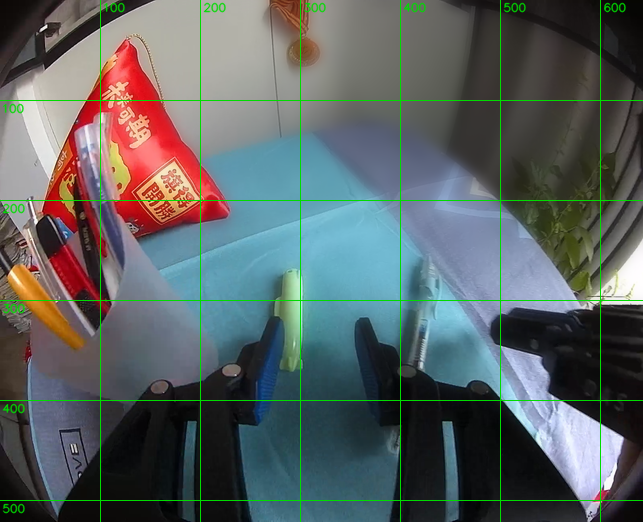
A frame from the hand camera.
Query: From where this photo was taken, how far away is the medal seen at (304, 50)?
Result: about 13.6 inches
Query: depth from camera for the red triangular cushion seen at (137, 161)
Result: about 5.2 inches
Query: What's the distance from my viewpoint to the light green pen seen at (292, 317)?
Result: about 5.6 inches
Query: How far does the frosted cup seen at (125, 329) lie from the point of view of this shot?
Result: about 2.3 inches
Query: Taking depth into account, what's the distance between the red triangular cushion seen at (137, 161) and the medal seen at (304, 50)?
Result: about 16.1 inches
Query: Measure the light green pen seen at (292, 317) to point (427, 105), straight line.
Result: about 27.0 inches
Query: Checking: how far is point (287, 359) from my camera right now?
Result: about 5.1 inches
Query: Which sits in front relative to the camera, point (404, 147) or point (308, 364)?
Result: point (308, 364)
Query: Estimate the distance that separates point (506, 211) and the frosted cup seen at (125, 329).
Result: about 12.9 inches
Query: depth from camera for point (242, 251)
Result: about 7.2 inches
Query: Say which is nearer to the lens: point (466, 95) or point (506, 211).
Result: point (506, 211)
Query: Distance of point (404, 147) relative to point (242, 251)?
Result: about 9.9 inches
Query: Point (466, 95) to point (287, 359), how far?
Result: about 33.6 inches
